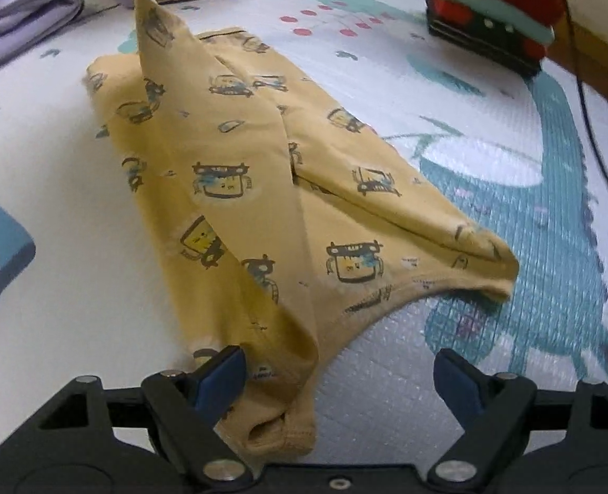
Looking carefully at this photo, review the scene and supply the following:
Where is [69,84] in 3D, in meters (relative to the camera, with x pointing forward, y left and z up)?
(0.283, 0.210, 0.145)

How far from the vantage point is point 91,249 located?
18.8 centimetres

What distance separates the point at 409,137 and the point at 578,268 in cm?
17.2

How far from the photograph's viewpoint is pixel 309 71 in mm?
349

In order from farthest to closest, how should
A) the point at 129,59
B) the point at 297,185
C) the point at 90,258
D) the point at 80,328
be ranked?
the point at 129,59
the point at 297,185
the point at 90,258
the point at 80,328

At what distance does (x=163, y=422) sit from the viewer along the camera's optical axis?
74 mm

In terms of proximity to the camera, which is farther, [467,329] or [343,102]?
[343,102]

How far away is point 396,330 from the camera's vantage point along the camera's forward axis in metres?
0.19

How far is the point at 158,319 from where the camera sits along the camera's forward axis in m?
0.17

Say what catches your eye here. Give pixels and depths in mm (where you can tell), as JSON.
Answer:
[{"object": "yellow garment", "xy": [244, 178]}, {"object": "play mat", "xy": [49, 178], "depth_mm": 213}]

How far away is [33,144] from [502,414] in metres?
0.31

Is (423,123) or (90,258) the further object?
(423,123)

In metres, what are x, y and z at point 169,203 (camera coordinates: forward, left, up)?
(0.208, 0.075, 0.025)

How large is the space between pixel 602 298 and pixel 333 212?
0.705 feet

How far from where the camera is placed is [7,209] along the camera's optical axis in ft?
0.63

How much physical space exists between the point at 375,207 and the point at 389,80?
0.21 metres

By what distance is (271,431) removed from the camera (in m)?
0.14

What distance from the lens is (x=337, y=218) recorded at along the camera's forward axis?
220 mm
